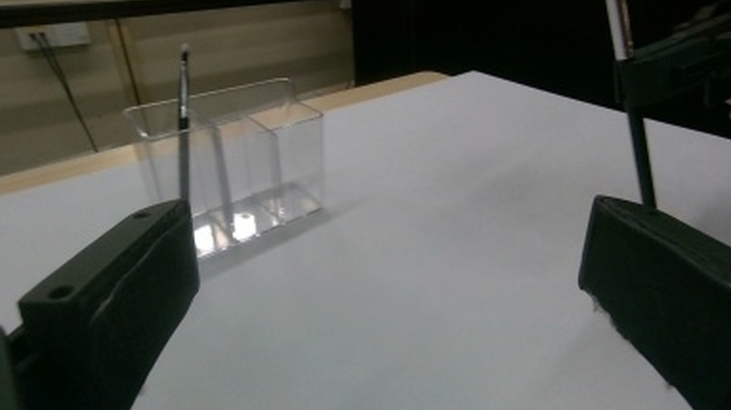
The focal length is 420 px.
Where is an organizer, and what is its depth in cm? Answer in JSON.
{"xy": [250, 140], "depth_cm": 28.3}
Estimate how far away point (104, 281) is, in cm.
6.1
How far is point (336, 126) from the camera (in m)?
0.514
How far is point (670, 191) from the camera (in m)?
0.386
